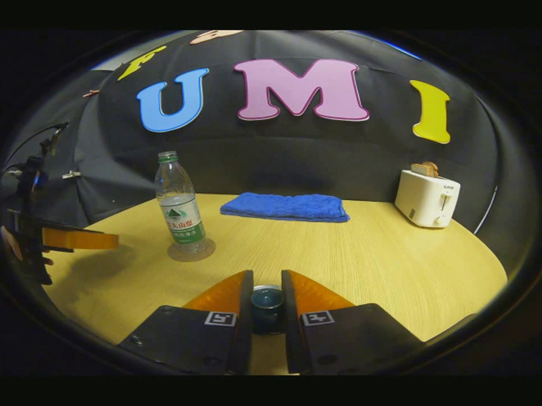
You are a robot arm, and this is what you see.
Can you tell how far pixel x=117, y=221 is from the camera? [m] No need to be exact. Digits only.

0.47

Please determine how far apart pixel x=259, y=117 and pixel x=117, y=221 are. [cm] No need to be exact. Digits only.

64

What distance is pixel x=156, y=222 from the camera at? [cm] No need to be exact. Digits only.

47

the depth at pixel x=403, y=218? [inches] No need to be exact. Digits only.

18

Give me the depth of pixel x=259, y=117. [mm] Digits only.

504

